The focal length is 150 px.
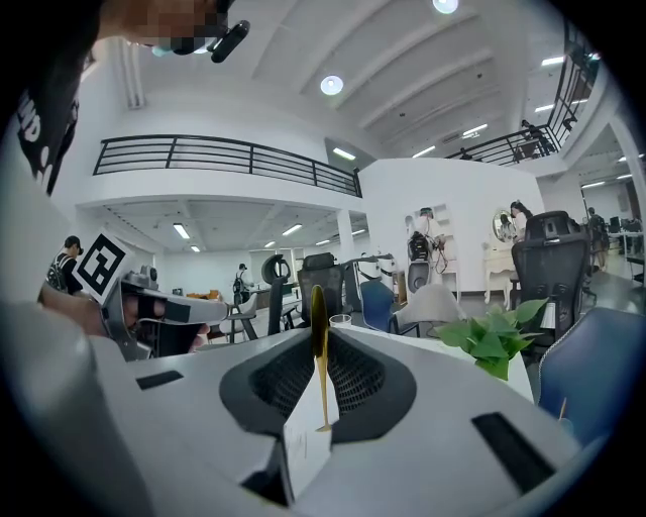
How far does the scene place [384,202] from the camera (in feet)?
11.802

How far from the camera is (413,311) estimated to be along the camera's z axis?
1.011 m

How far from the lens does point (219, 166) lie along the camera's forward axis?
221.2cm

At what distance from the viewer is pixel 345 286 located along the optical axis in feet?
10.125

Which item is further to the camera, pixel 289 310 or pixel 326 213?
pixel 326 213

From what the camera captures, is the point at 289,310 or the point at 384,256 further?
the point at 384,256

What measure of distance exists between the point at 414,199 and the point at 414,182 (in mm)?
402

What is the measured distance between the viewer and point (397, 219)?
10.889ft

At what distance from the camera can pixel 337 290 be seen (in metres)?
1.519

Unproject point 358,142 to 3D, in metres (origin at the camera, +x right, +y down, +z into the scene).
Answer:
(1.236, -4.000, 4.600)

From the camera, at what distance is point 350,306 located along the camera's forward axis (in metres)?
1.256

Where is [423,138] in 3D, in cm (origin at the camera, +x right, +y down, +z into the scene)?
(434.8, -512.7, 498.1)

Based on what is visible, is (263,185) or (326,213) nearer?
(263,185)

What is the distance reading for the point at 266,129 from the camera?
9.361 feet

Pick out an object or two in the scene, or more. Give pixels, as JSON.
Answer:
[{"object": "spoon", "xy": [318, 313]}, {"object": "clear cup", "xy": [341, 321]}]

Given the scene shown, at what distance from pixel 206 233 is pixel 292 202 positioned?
136.15 inches

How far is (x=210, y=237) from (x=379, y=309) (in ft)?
18.615

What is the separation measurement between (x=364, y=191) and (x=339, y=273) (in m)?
3.412
